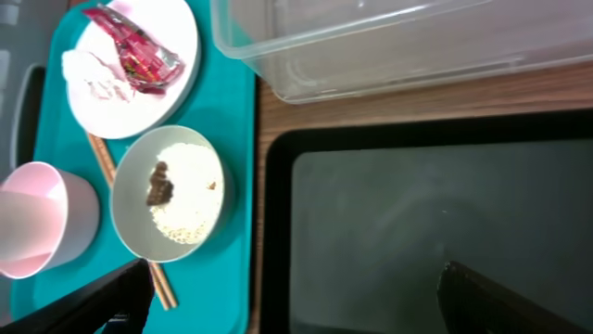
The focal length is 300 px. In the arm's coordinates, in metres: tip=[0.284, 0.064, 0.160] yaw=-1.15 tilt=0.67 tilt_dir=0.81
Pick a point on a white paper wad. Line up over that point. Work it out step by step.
White paper wad: at (88, 69)
Going straight down, the gripper lands at: (352, 242)
Gap right in the picture ≈ -0.280 m
Gap up in the picture ≈ 0.184 m
Picture right, in the arm's axes = (cos(yaw), sin(yaw)) = (cos(-1.15), sin(-1.15)) = (0.408, -0.913)
Picture up, in the arm's axes = (-sin(yaw), cos(yaw)) = (0.913, 0.408)
Move = gap right × picture right + gap up × picture up = -0.280 × (0.408, -0.913) + 0.184 × (0.913, 0.408) = (0.054, 0.331) m
New position = tip + move = (0.284, 0.064) + (0.054, 0.331) = (0.338, 0.395) m
Distance to move = √(0.054² + 0.331²) = 0.335 m
Lined up before moving (within 0.02 m)? 0.335 ≥ 0.02, so no
